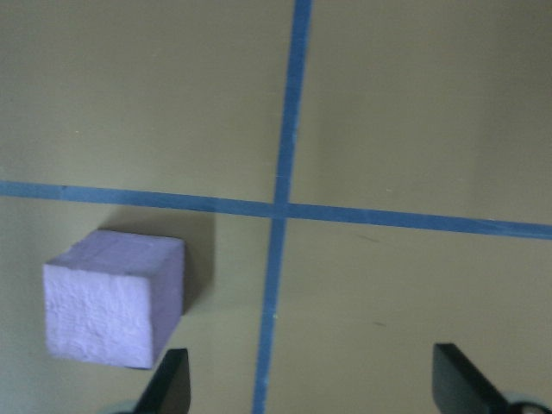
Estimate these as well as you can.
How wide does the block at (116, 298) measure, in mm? Roughly 85 mm
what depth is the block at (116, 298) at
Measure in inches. Roughly 8.0 in
